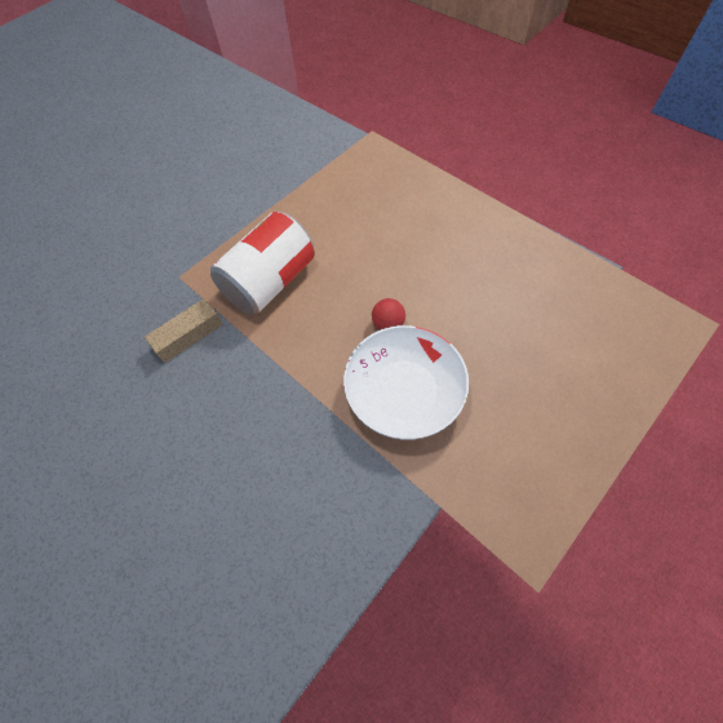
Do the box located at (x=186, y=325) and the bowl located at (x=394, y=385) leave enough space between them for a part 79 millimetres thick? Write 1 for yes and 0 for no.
1
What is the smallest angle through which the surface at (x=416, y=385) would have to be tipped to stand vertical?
90 degrees.
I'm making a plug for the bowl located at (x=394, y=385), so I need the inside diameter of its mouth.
126 millimetres.
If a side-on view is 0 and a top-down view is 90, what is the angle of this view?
62 degrees.
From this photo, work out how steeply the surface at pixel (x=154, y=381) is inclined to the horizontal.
0 degrees.
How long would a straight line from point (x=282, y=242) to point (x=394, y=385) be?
208 millimetres.
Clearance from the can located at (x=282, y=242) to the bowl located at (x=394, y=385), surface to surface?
123 millimetres.
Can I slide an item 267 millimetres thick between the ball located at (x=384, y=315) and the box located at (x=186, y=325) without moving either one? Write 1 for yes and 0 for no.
0
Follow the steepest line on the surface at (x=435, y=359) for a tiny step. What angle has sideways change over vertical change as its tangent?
57 degrees.
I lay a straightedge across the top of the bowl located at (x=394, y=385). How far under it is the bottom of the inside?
28 millimetres.
